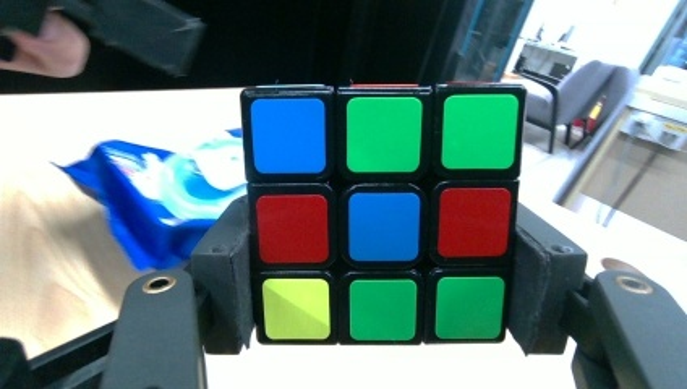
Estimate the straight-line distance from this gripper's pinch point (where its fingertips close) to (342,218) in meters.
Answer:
0.035

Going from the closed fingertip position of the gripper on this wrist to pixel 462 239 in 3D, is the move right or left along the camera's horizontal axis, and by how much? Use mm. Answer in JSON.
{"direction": "right", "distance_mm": 18}

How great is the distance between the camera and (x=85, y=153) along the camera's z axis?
31.7 cm

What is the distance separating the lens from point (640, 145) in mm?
1207

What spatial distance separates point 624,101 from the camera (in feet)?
4.230

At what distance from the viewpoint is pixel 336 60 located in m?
1.463

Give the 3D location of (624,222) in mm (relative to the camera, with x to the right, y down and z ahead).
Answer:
(1045, 106, 1293)

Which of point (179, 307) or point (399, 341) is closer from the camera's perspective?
point (179, 307)

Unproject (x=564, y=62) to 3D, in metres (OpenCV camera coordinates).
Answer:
(2.614, -1.552, 4.110)

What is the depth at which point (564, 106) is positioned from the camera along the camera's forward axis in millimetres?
2869

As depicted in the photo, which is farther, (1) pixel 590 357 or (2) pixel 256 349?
(2) pixel 256 349

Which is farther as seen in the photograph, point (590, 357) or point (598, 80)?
point (598, 80)

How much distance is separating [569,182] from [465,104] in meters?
1.714

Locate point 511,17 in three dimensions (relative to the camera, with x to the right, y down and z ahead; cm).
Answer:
(78.7, -82.7, 163.0)

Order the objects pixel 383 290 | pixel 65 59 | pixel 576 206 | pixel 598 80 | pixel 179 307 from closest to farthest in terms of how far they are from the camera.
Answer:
pixel 179 307
pixel 383 290
pixel 65 59
pixel 576 206
pixel 598 80

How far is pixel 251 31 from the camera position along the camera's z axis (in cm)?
117.0

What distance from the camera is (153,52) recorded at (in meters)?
0.146

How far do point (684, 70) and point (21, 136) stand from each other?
4.414m

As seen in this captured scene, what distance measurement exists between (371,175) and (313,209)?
0.049ft

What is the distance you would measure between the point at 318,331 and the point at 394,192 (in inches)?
1.49

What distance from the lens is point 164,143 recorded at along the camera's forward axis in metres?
0.363

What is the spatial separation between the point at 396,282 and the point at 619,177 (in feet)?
5.103

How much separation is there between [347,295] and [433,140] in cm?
4.0

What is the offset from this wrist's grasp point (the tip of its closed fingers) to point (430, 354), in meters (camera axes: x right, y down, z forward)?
(0.043, 0.088, 0.095)

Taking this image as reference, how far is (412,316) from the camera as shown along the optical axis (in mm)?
83

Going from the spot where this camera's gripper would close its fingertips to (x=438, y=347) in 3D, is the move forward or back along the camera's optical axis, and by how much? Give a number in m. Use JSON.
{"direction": "forward", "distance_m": 0.101}

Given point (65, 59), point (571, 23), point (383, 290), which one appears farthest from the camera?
point (571, 23)
